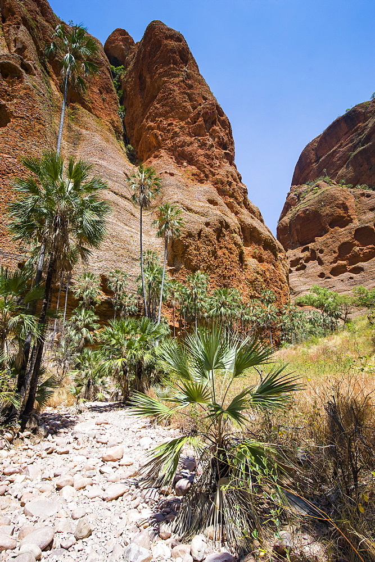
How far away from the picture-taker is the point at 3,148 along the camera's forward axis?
90.7 ft

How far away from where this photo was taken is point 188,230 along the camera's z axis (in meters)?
36.4

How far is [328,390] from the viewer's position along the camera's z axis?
5223 millimetres

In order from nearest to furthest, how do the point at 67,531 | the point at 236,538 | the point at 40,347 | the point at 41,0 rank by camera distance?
the point at 236,538, the point at 67,531, the point at 40,347, the point at 41,0

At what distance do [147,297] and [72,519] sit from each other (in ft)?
83.8

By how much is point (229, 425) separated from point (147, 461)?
1.66 meters

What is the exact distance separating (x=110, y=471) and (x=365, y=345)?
8488 millimetres

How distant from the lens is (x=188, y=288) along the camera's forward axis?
33.1 metres

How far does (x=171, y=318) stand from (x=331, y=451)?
30.7 metres

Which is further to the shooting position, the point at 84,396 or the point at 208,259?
the point at 208,259

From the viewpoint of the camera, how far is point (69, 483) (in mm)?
4516

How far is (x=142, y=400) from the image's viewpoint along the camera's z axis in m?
4.14

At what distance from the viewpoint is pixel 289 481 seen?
3.61 metres

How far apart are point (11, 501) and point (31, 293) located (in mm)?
4660

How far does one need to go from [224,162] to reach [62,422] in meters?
48.5

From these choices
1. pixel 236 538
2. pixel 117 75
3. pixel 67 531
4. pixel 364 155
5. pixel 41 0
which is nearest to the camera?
pixel 236 538

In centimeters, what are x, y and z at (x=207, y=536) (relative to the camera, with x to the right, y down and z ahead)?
(22, 279, 311)

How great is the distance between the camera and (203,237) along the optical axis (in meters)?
37.8

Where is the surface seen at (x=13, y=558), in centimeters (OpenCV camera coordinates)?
(-184, 293, 302)

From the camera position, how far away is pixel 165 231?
22.9m

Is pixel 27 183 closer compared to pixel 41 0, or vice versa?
pixel 27 183

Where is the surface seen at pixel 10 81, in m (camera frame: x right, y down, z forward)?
(-18.91, -21.35, 30.55)

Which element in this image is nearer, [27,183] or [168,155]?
[27,183]
